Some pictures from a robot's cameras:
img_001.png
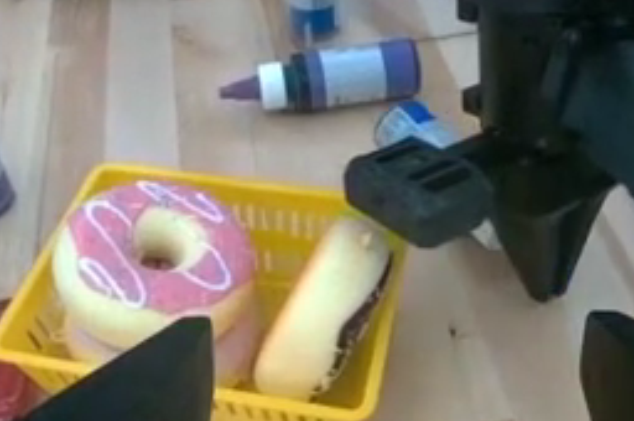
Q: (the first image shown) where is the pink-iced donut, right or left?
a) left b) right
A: a) left
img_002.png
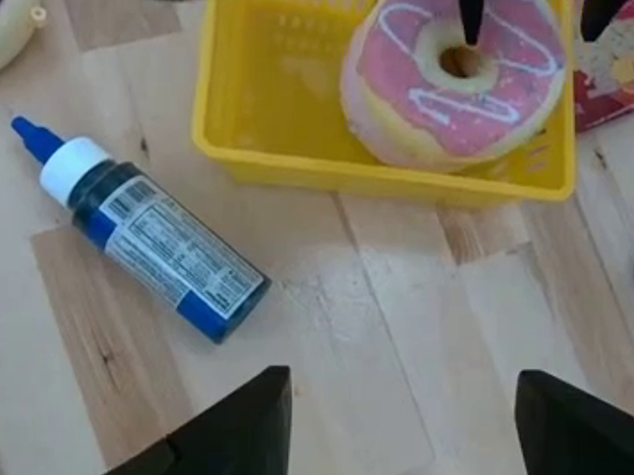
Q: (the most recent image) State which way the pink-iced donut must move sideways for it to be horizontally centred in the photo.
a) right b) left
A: b) left
